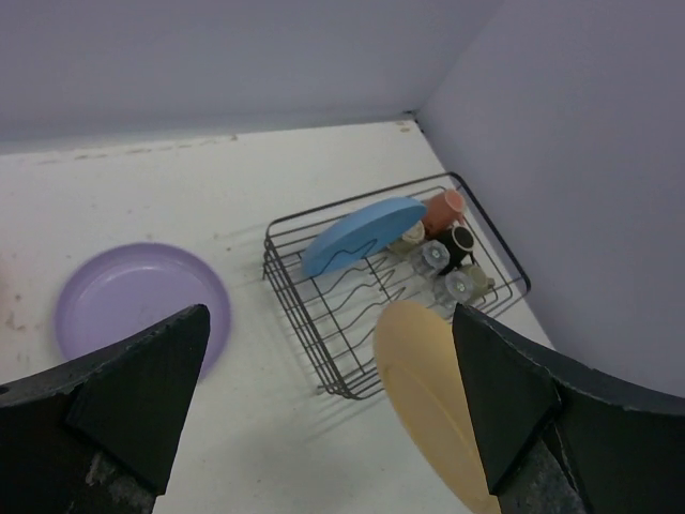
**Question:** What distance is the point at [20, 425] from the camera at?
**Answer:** 6.3 centimeters

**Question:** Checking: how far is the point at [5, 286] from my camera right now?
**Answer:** 47.4 centimeters

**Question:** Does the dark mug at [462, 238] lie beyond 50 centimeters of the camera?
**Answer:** Yes

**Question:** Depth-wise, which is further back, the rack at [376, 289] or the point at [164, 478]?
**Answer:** The rack at [376, 289]

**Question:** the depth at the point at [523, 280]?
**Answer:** 89.1 centimeters

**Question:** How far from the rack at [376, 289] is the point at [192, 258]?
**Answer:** 29.4 centimeters

